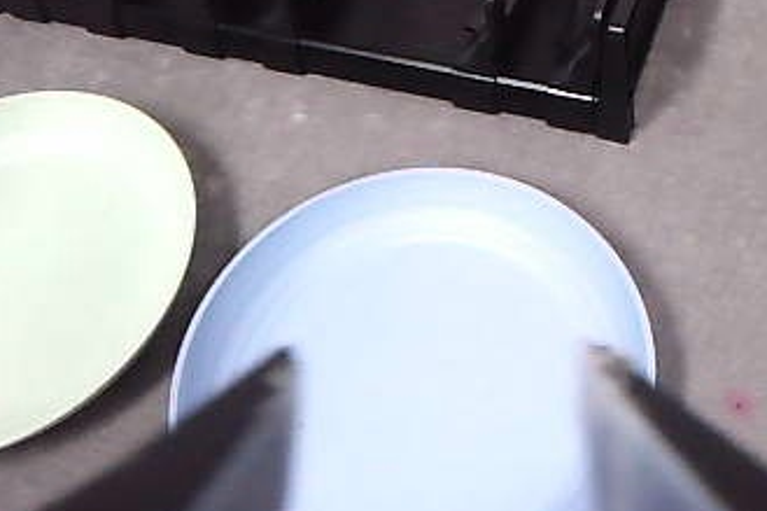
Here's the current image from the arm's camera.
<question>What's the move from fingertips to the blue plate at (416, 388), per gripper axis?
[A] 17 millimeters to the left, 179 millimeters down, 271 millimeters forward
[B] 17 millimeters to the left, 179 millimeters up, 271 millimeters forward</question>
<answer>A</answer>
